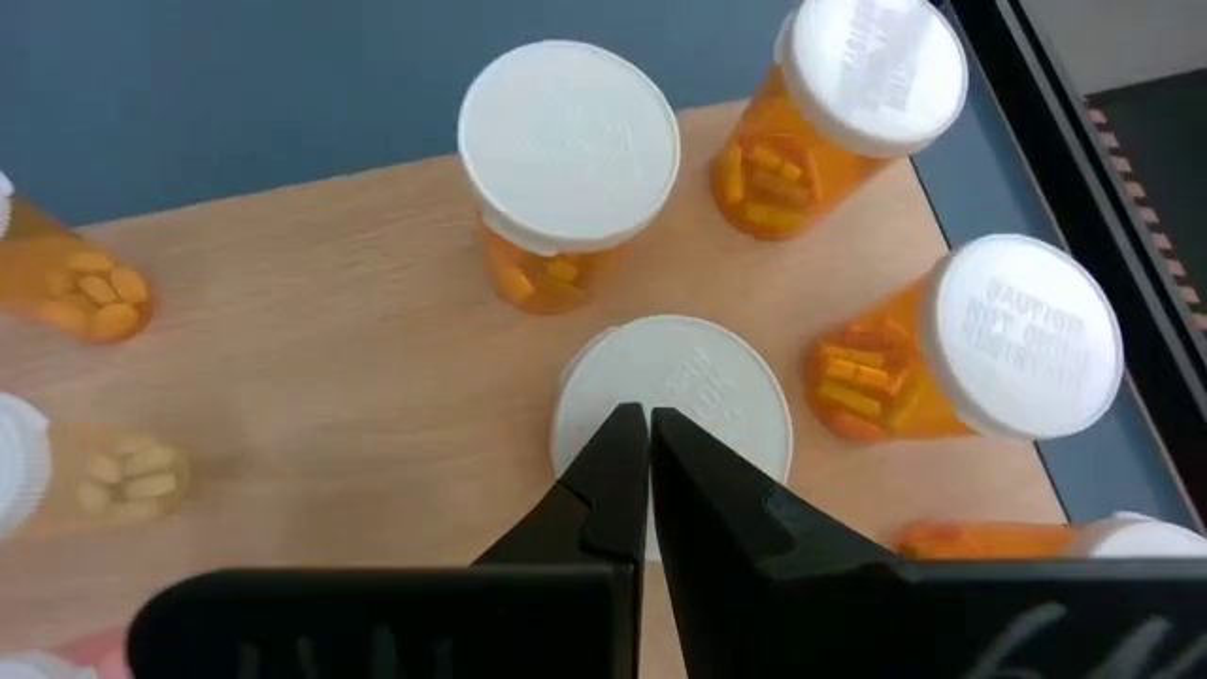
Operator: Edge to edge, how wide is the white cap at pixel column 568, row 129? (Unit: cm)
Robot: ~4.3 cm
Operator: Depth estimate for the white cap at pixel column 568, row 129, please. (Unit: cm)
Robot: ~12.3 cm
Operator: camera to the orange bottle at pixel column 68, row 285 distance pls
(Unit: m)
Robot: ~0.138 m
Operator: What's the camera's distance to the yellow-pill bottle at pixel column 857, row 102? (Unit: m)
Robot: ~0.137 m
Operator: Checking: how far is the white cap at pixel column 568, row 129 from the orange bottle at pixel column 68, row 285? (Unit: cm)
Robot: ~11.9 cm
